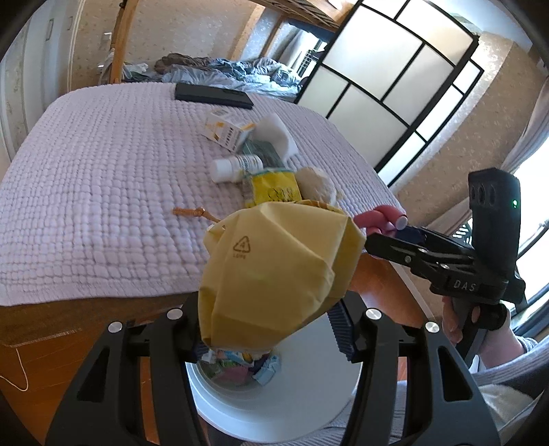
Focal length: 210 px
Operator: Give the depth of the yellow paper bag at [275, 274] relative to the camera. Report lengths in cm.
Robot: 6.4cm.
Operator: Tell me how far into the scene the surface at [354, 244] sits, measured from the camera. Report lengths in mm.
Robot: 79mm.
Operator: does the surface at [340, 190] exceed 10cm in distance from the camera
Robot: Yes.
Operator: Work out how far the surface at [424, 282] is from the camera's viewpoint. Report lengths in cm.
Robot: 139.5cm.
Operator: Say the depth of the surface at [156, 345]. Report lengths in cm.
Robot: 5.6cm.
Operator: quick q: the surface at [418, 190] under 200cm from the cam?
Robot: Yes.
